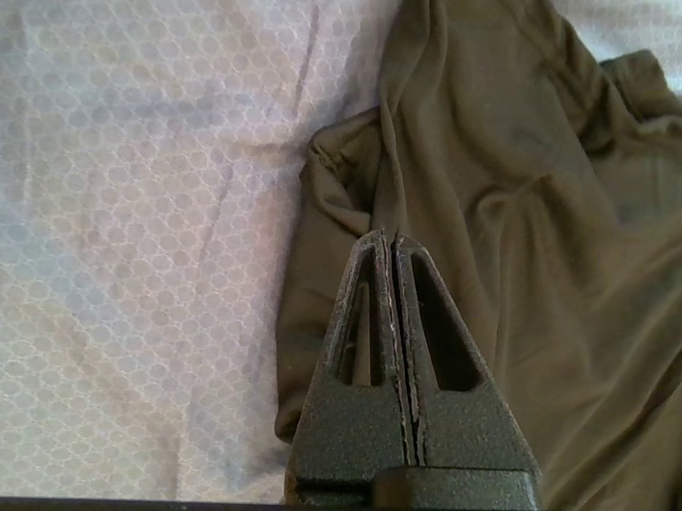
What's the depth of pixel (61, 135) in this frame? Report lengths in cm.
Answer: about 17.6 centimetres
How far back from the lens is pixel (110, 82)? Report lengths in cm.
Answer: about 17.8 centimetres
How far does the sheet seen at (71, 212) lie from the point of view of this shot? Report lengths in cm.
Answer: about 17.9 centimetres
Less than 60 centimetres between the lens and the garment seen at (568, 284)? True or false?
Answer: true
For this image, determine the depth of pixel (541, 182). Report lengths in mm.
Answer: about 223 millimetres
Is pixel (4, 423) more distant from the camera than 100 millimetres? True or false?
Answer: true
